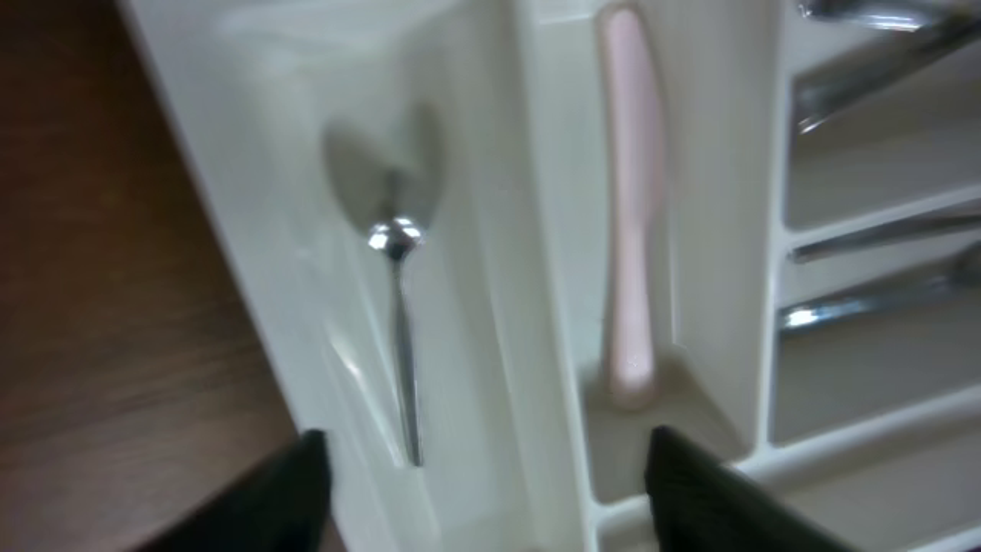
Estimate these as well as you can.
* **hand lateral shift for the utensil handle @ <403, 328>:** left 3.6 centimetres
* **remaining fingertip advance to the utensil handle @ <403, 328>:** 10.6 centimetres
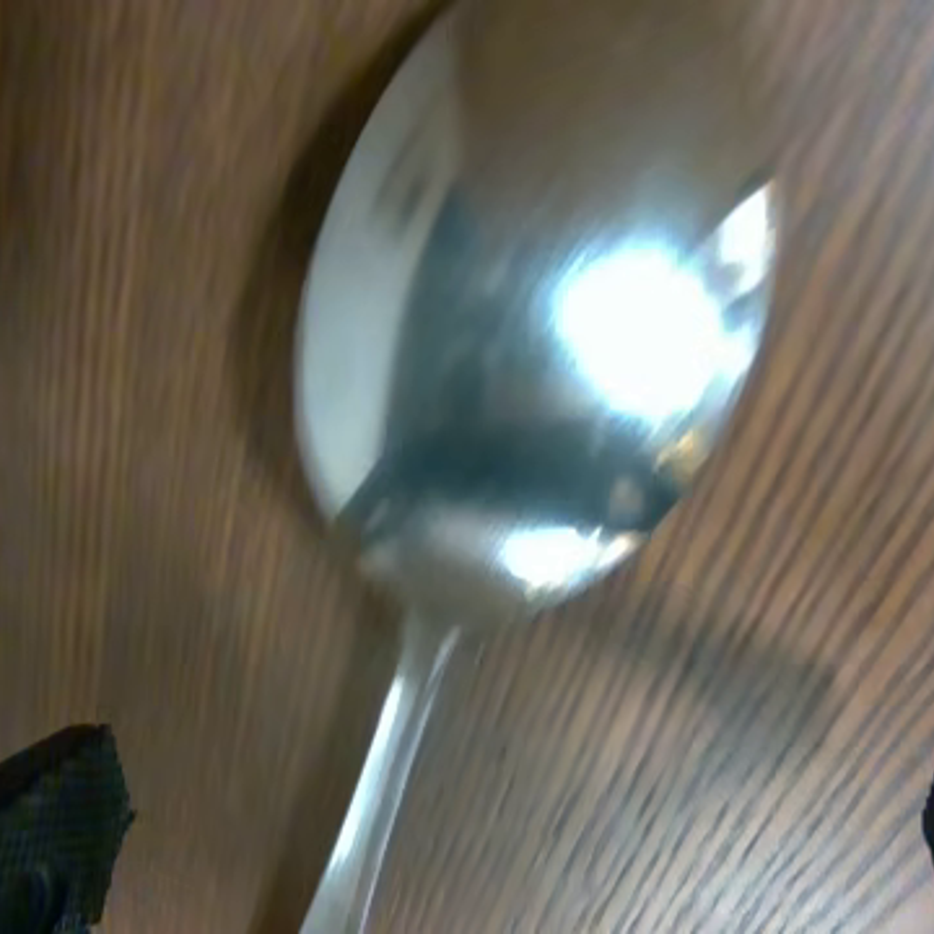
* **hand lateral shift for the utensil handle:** left 2.5 centimetres
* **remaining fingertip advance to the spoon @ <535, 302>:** 1.2 centimetres
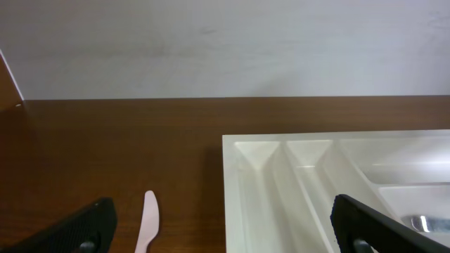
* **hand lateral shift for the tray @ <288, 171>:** right 8.7 centimetres
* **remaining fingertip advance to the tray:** 18.5 centimetres
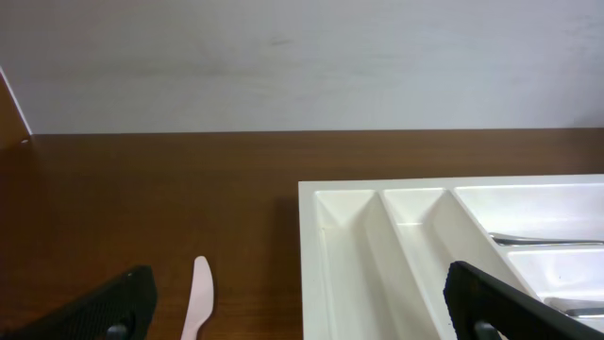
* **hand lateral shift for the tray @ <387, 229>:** right 8.7 centimetres
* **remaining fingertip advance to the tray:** 18.5 centimetres
